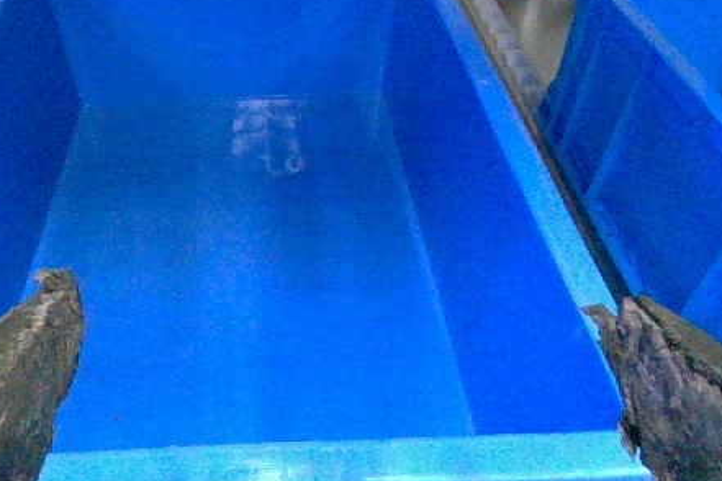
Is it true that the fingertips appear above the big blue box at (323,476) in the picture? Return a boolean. true
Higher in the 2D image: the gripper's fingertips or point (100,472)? the gripper's fingertips
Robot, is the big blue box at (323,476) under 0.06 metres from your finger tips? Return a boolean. false
